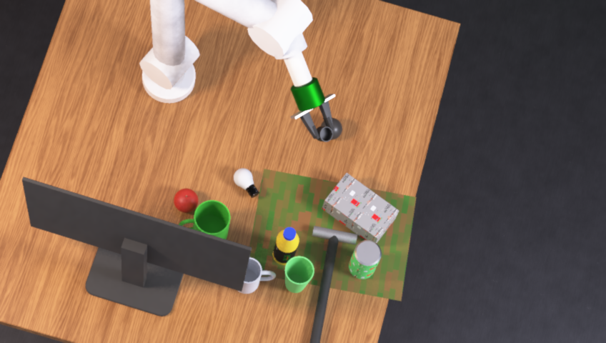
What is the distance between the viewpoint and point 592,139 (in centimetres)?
518.3

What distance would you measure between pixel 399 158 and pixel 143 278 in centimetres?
74.3

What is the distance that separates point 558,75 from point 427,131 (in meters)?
1.188

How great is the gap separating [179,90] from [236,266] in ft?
2.080

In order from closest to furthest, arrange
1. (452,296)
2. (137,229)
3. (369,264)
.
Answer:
(137,229) → (369,264) → (452,296)

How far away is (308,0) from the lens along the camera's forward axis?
429.2 centimetres

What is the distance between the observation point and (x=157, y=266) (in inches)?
157.02

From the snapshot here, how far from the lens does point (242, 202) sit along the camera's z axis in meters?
4.078

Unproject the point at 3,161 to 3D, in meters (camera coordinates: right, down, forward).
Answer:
(-0.917, -0.030, 4.965)

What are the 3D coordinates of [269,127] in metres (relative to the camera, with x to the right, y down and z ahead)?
(-0.085, -0.112, 4.156)

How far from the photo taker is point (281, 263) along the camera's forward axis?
4.019 m

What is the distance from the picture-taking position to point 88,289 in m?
3.952

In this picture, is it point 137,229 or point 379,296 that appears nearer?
point 137,229

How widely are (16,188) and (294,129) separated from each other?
2.352ft

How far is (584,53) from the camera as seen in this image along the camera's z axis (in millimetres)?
5287

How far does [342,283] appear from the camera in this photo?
4.030 metres

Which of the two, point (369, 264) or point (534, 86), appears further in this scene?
point (534, 86)
